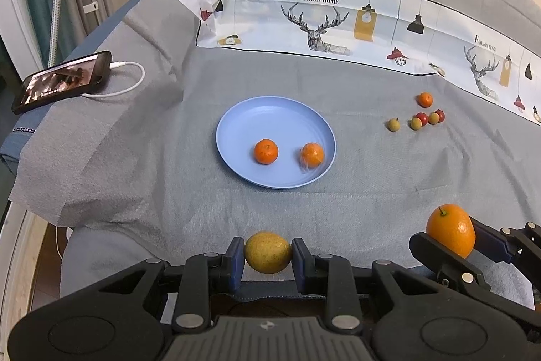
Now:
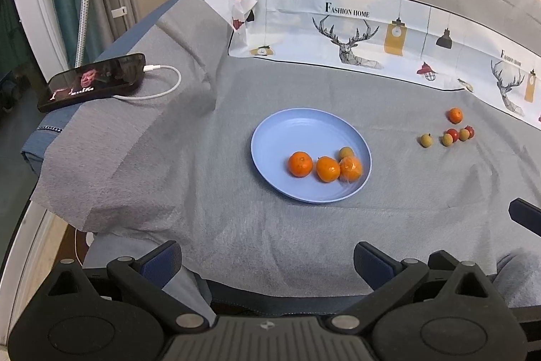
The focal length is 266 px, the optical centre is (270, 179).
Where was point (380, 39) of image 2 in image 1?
[349, 26]
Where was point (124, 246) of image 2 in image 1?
[99, 240]
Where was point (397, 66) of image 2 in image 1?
[366, 52]
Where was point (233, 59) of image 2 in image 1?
[202, 50]
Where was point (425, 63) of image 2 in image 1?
[395, 48]
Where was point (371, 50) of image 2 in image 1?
[341, 37]
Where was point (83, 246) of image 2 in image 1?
[63, 242]
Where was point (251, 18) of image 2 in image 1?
[220, 8]
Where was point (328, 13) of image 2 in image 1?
[296, 0]
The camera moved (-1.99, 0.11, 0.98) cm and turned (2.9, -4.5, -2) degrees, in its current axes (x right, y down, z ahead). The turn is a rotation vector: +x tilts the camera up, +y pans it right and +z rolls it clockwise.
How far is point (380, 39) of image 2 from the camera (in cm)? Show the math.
Same point in image 1: (349, 26)
Lens distortion: too large to triangulate
Depth by eye ≈ 64.7 cm
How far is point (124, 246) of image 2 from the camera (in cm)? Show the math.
Same point in image 1: (99, 240)
Lens distortion: too large to triangulate
Depth by eye ≈ 25.5 cm
